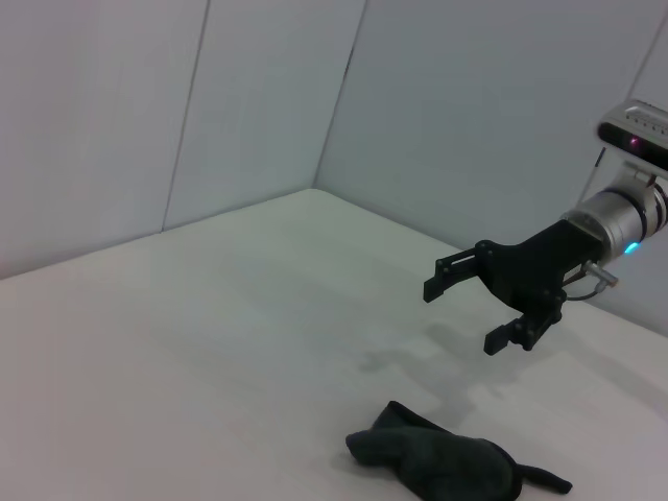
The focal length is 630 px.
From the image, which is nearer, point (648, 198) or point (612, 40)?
point (648, 198)

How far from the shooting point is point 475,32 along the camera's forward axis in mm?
890

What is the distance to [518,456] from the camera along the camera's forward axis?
0.530 meters

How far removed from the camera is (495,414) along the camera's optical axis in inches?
22.75

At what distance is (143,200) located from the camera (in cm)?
66.2

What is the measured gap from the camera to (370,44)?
0.953 meters

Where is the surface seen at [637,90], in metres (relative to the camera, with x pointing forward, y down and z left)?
(0.828, -0.211, -0.399)

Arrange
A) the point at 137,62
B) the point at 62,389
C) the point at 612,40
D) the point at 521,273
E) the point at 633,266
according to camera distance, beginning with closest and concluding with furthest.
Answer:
the point at 62,389, the point at 521,273, the point at 137,62, the point at 612,40, the point at 633,266

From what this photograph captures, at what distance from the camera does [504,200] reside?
0.934 metres

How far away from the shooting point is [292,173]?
0.961m

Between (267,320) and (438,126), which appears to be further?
(438,126)

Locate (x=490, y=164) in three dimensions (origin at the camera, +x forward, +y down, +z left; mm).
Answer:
(928, -130, -236)

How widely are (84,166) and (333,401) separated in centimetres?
30.1

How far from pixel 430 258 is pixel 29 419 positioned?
2.001 feet

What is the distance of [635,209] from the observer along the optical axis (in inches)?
21.04

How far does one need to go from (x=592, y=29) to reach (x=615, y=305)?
383 millimetres

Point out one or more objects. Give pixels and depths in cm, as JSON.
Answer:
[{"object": "rag", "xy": [438, 463], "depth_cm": 44.9}]

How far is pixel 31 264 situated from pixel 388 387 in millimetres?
333
